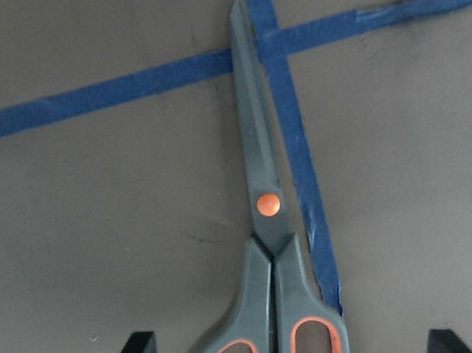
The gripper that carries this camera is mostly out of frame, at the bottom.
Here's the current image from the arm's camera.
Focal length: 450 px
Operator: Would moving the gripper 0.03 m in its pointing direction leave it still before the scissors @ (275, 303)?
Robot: yep
